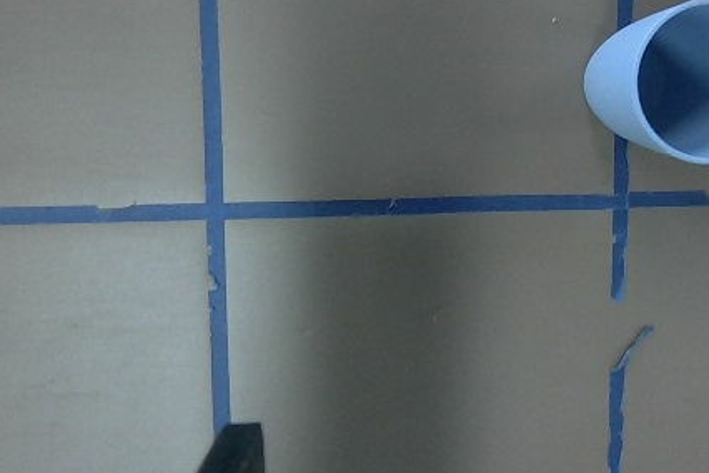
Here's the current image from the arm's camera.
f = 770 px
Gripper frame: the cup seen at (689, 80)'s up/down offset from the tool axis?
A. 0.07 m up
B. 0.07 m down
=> A
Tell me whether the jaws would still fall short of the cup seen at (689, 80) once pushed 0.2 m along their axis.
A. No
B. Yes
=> B
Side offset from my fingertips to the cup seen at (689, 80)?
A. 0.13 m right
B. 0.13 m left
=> A
